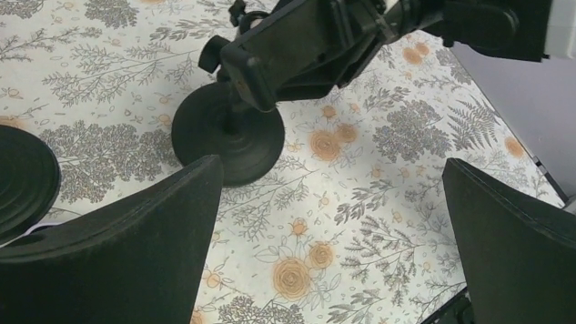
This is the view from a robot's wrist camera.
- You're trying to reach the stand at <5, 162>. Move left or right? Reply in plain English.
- In this image, the stand at <5, 162> sits on the gripper's left.
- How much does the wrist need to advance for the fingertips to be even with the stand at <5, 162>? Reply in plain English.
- In the pointing direction, the distance still to close between the jaws and the stand at <5, 162> is 10 cm.
